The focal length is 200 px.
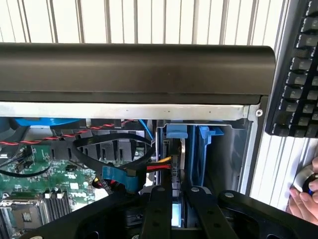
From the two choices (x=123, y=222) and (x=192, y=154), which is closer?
(x=123, y=222)

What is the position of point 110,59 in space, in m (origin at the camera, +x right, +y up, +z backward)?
(-0.031, 0.040, -0.123)

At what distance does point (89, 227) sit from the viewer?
8.0 centimetres

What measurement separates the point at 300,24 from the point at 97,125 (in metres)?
0.281

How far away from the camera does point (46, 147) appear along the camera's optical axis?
1.026ft

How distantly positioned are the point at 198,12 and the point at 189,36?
33 millimetres

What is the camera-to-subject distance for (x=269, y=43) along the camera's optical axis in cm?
27.6

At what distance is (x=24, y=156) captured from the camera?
0.301 m

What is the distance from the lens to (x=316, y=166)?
0.320m

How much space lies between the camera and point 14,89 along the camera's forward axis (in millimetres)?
129

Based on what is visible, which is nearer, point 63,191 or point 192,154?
point 192,154

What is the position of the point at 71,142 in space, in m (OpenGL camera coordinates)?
(-0.101, -0.025, -0.224)

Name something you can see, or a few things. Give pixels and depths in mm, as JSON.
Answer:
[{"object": "disk", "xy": [183, 158], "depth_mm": 167}, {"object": "green board", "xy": [49, 171], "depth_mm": 327}]

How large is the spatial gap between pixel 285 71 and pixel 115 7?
0.254 meters

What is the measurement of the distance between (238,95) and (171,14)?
193 millimetres

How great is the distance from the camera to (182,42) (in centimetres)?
27.8

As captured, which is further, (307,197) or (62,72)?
(307,197)

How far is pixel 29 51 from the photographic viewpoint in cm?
12.5
